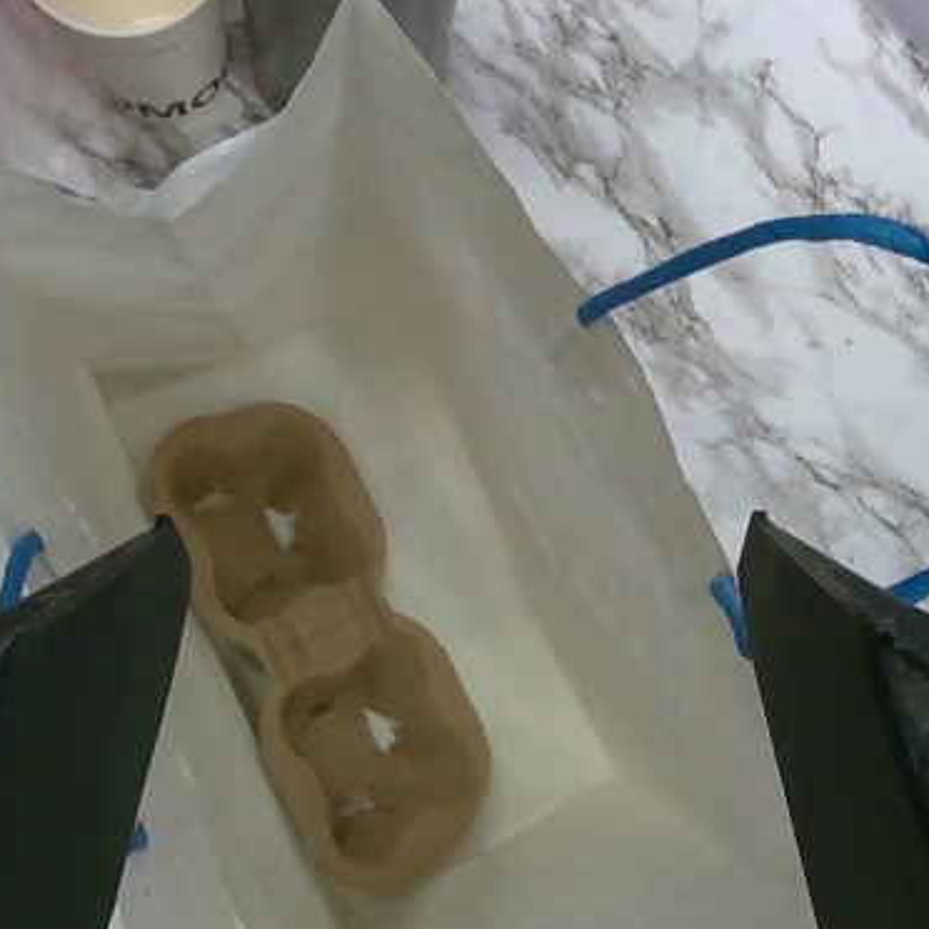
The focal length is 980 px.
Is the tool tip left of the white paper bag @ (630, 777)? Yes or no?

yes

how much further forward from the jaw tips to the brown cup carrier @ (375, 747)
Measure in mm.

101 mm more.

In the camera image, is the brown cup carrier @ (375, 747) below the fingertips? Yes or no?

Yes.

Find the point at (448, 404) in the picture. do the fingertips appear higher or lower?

The fingertips are lower in the picture.

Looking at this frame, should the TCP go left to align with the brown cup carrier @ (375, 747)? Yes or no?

yes

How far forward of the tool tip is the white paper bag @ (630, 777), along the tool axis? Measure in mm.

92 mm forward.

